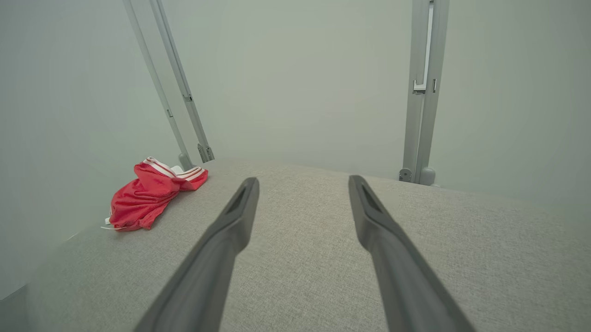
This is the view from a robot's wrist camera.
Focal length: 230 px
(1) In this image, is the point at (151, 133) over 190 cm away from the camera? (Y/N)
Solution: N
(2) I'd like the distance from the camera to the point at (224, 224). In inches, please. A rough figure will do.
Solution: 3
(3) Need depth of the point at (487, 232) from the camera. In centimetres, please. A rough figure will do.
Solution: 29
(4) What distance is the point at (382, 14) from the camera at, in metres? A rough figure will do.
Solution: 0.56
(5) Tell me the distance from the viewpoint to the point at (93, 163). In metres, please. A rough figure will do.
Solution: 0.81
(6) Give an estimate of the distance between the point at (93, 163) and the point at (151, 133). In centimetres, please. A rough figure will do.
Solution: 24
